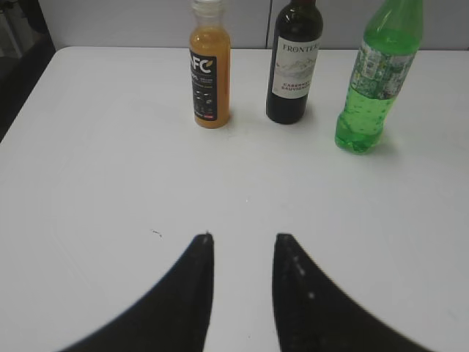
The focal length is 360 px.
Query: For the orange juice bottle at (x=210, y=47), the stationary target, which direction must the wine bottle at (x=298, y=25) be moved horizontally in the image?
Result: left
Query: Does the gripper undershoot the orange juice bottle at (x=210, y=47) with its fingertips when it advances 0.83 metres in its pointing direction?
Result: Nope
